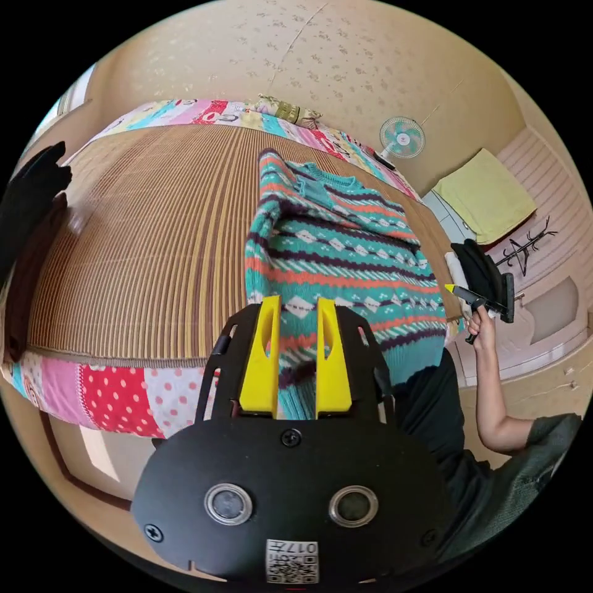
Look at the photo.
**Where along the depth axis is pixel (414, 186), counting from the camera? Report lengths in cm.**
200 centimeters.

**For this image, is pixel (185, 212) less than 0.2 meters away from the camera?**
Nope.

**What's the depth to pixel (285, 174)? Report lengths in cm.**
44 centimeters.

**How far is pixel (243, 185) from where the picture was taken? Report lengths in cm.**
42 centimeters.

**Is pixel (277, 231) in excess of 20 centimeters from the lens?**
Yep.

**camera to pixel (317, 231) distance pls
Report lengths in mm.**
445 millimeters.

